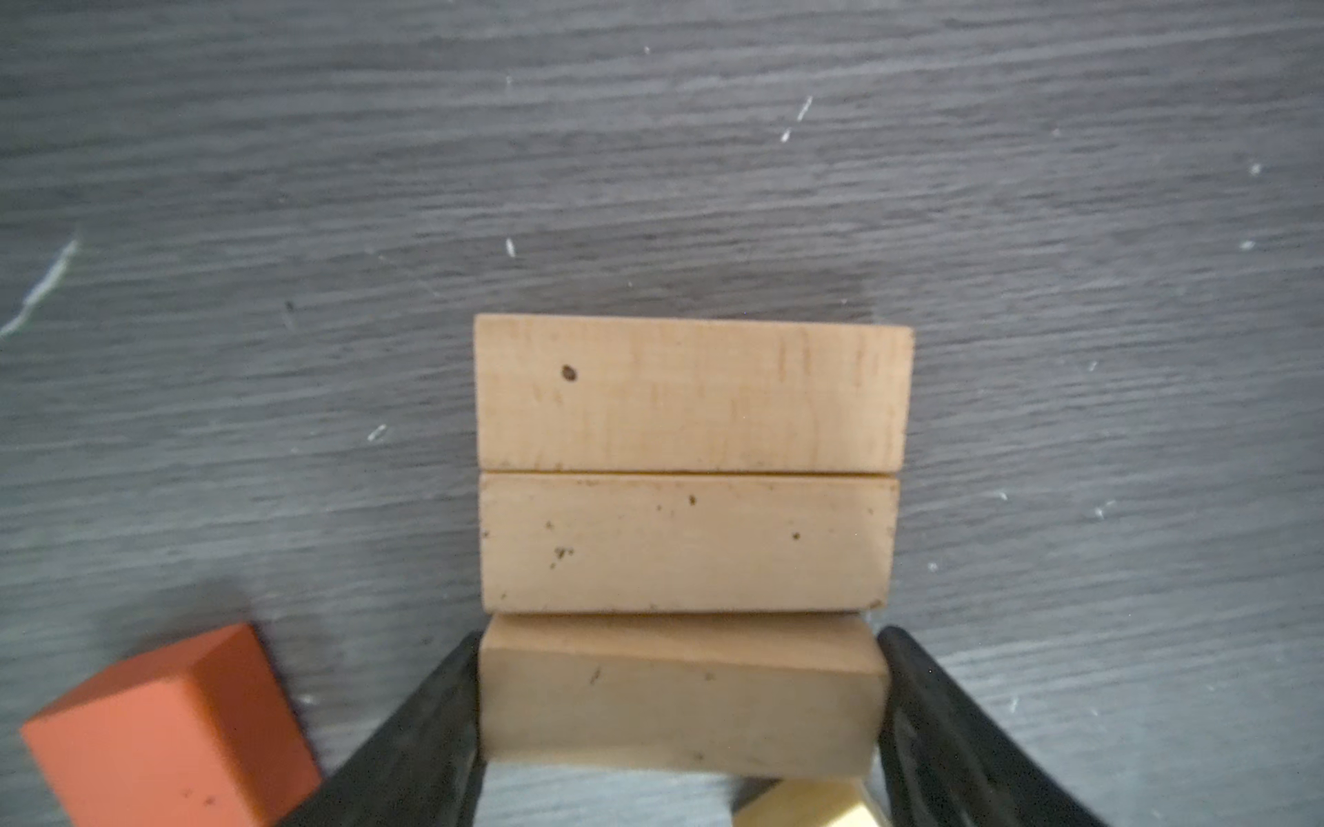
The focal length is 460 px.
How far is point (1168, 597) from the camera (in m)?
0.110
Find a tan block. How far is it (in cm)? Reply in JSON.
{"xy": [714, 693], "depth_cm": 7.8}
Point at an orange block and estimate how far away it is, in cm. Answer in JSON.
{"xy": [172, 742], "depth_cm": 8.1}
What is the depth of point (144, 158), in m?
0.081
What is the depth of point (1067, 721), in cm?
11.2
